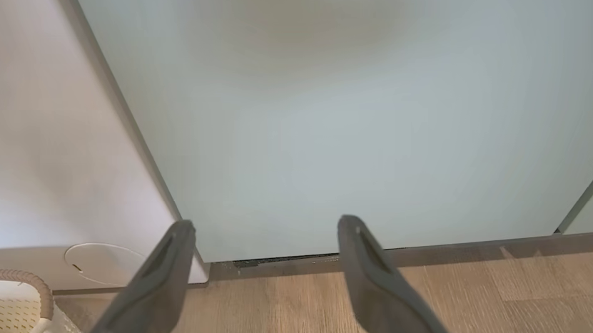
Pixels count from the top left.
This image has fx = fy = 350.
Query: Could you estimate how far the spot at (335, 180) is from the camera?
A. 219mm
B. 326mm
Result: B. 326mm
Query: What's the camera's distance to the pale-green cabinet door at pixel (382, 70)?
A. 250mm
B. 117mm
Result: A. 250mm
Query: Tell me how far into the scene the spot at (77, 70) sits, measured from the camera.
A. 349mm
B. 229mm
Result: B. 229mm
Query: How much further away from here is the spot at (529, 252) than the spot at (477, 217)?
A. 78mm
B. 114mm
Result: B. 114mm
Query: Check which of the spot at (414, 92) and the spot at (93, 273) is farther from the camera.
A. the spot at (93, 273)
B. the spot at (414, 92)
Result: A. the spot at (93, 273)
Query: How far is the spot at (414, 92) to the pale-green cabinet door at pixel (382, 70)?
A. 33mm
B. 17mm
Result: A. 33mm
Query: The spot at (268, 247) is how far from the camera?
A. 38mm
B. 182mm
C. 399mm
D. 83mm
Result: C. 399mm
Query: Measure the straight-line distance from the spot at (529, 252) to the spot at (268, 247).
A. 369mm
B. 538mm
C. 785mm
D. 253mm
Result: A. 369mm
